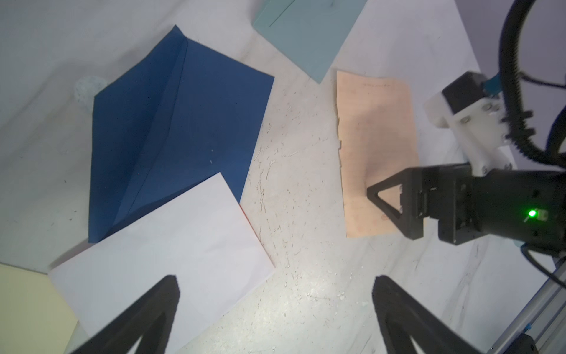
Turning the picture 90 degrees anticlockwise into portrait, which half would hold the dark blue envelope, the bottom or top?
A: bottom
B: top
-> A
Of the two upright gridlines in a rule-of-thirds overlay, which one, left or right, is more distant from the dark blue envelope?
A: left
B: right
-> B
